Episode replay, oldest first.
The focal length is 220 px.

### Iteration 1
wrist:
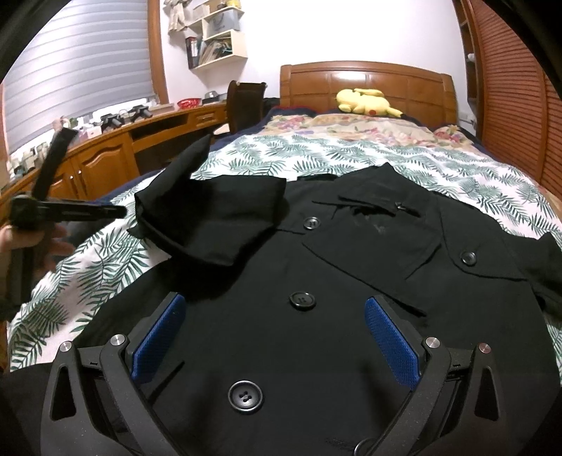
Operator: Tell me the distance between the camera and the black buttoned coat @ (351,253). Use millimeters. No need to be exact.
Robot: about 218 mm
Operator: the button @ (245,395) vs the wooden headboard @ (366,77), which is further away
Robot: the wooden headboard
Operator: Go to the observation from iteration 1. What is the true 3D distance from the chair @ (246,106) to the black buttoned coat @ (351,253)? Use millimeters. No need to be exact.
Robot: about 1298 mm

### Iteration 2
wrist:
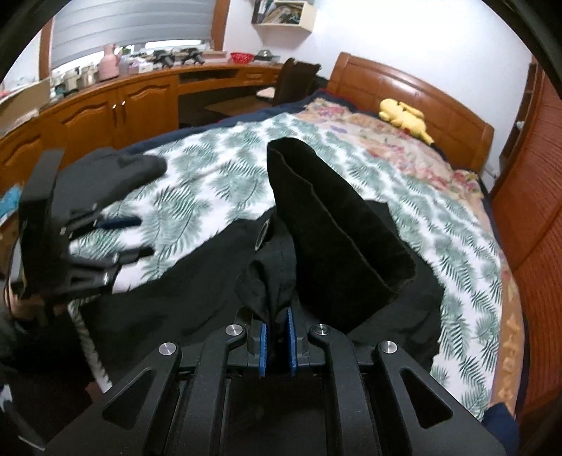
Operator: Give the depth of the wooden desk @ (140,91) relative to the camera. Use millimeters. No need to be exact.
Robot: about 779 mm
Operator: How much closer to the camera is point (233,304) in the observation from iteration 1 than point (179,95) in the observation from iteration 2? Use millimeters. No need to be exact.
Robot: 815 mm
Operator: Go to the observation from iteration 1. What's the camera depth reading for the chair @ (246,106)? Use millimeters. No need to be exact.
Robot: about 1185 mm

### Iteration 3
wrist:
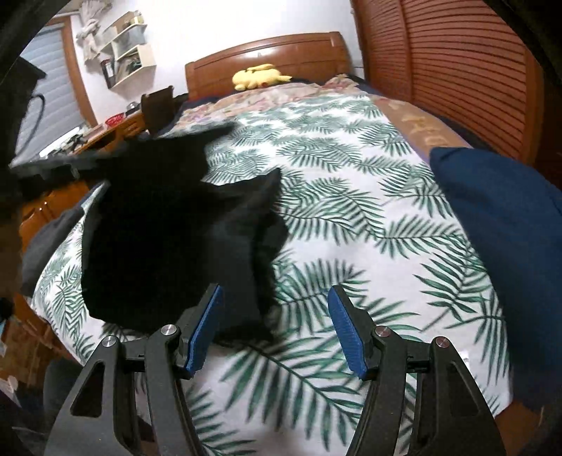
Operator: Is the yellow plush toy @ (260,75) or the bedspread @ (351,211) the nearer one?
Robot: the bedspread

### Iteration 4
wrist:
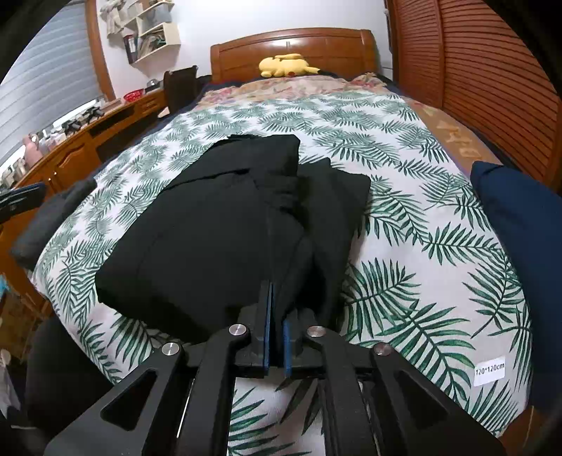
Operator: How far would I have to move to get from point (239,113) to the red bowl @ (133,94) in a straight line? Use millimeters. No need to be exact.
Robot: about 1525 mm
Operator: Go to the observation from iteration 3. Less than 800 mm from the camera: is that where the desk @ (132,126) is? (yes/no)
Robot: no
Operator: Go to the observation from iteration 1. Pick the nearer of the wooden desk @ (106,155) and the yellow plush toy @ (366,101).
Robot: the wooden desk
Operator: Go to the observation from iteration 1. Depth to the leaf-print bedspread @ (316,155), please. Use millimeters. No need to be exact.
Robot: about 571 mm
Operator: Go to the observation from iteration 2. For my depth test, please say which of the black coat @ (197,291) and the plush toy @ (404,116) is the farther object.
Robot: the plush toy
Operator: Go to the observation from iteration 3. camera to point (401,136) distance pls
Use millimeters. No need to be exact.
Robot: about 371 mm
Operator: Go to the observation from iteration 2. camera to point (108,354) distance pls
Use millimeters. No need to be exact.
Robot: about 182 mm
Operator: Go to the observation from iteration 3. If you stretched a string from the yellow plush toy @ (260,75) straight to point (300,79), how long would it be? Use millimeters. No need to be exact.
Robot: about 302 mm
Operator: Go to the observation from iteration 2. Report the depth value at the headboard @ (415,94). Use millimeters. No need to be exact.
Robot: about 1130 mm
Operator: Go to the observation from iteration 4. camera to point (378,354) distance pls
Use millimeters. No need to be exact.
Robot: about 62 mm
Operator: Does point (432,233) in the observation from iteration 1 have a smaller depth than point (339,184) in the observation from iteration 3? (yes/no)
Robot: yes
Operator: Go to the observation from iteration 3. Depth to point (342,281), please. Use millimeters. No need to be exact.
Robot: about 196 mm
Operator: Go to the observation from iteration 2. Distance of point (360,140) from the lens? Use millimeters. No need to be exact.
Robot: about 990 mm
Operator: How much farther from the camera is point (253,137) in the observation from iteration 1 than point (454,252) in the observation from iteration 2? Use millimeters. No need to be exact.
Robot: 469 mm
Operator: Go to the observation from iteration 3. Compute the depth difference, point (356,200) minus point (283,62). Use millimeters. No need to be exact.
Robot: about -1075 mm
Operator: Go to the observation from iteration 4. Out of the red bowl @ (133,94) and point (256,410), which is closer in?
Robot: point (256,410)
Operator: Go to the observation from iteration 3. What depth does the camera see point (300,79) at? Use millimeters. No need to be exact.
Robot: about 1327 mm
